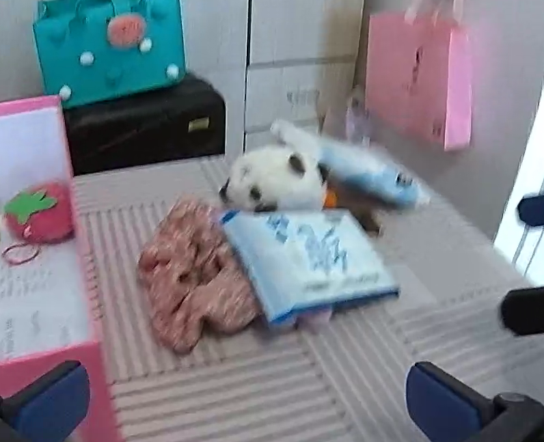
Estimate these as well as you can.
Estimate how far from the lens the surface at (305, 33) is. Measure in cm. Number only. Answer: 131
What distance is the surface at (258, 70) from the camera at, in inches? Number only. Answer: 52
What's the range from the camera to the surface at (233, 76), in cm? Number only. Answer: 129
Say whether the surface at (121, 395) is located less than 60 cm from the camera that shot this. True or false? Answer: true
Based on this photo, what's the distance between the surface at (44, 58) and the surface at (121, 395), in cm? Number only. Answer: 80
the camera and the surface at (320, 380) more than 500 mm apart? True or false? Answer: false
